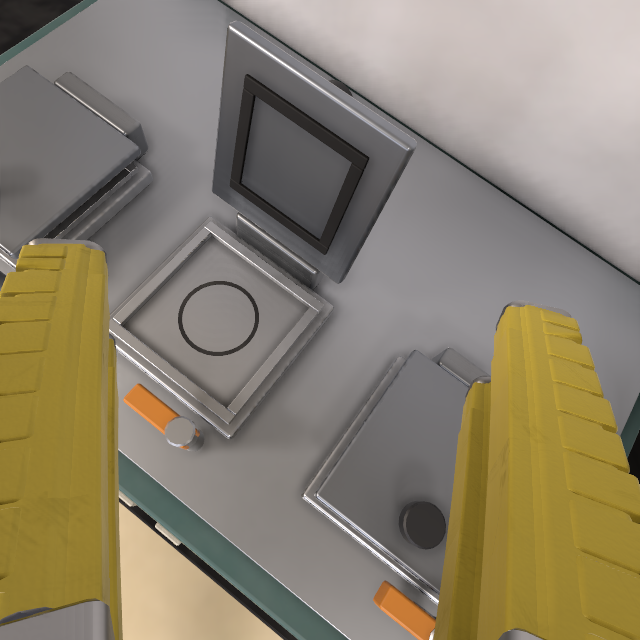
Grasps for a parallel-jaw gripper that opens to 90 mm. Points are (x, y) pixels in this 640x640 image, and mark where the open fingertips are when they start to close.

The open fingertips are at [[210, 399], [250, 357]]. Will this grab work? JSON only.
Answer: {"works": false, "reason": "misses"}

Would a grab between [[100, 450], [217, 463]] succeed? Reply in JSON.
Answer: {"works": false, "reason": "slips"}

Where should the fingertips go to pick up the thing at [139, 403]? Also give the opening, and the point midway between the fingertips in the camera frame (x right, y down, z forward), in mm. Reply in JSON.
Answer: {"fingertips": [[146, 444], [191, 398]], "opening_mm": 39, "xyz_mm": [-99, 66, 303]}

